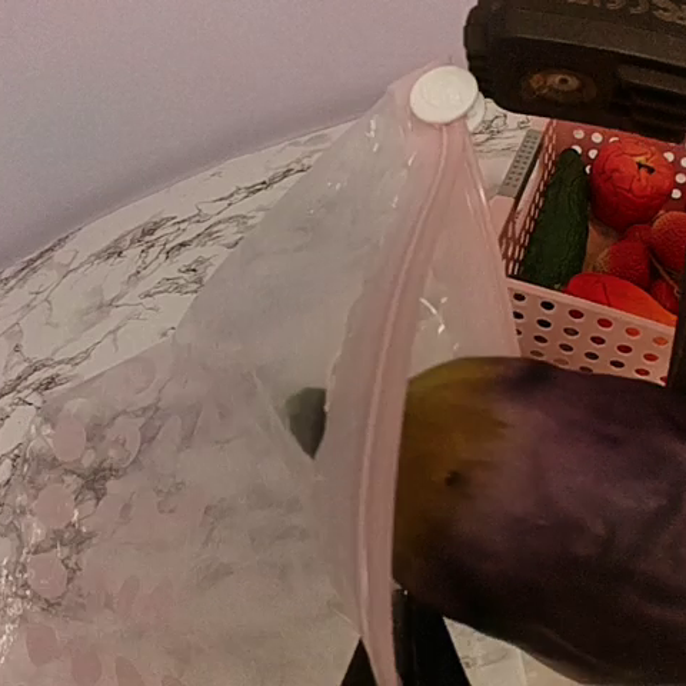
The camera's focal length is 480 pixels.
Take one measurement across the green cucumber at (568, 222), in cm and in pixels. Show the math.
Physical size ≈ 3.4 cm
Edges: (540, 212), (588, 229)
Apparent size = √((588 − 540)² + (229 − 212)²) = 51 px
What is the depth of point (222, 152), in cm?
47.7
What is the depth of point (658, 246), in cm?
26.8
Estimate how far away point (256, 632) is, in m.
0.220
